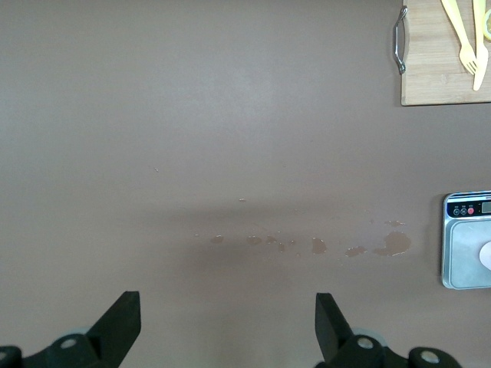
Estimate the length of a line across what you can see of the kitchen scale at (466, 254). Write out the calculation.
Actual size ≈ 19.5 cm
Opposite edges: (466, 192), (466, 288)
Apparent size = 288 - 192 = 96 px
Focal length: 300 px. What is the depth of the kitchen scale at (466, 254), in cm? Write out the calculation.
Depth = focal length · actual size / apparent size = 300 · 19.5 / 96 = 60.9 cm
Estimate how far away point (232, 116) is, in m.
0.57
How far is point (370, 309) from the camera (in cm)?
63.9
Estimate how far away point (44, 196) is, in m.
0.59
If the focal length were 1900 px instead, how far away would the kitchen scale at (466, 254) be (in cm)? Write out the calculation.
Depth = focal length · actual size / apparent size = 1900 · 19.5 / 96 = 385.9 cm
